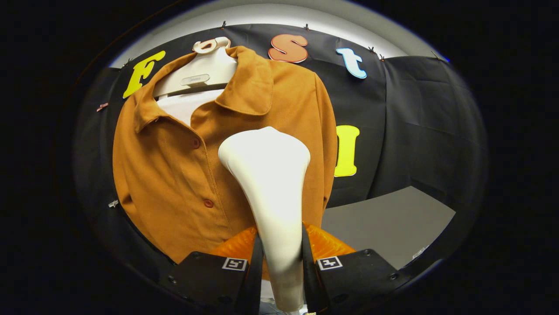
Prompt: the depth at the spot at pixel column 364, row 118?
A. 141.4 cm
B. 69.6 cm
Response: B.

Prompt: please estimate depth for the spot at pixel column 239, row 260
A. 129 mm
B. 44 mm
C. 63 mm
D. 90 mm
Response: C.

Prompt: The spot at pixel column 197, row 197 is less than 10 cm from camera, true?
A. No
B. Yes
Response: A.

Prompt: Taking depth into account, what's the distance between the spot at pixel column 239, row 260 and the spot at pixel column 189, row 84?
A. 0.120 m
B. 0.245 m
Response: B.

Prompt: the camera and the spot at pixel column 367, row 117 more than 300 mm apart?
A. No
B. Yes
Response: B.

